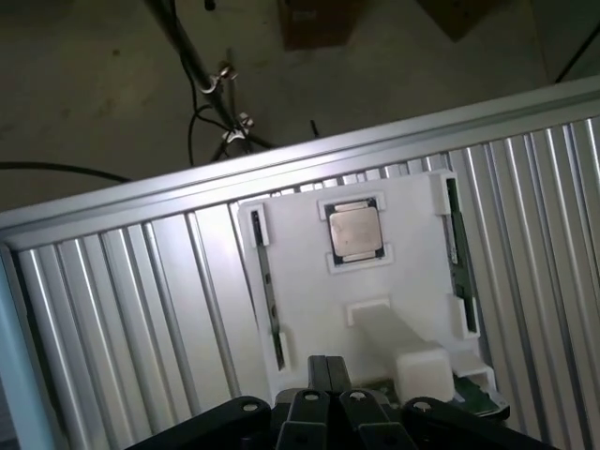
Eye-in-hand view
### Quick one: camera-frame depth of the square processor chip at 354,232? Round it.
0.32m

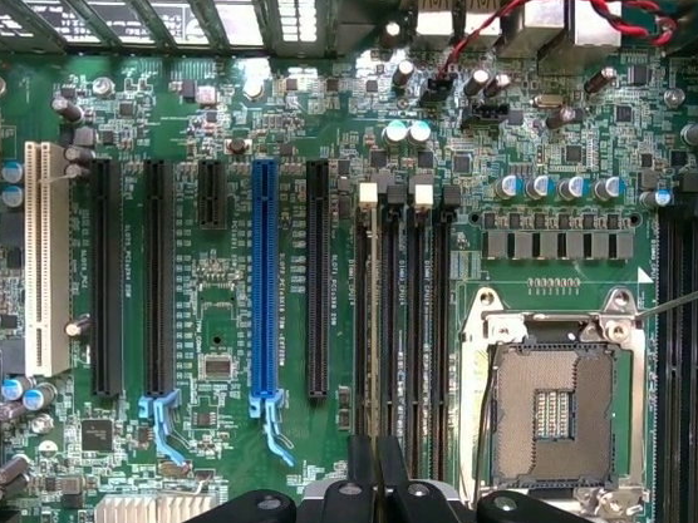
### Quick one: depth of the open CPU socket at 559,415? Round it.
0.20m

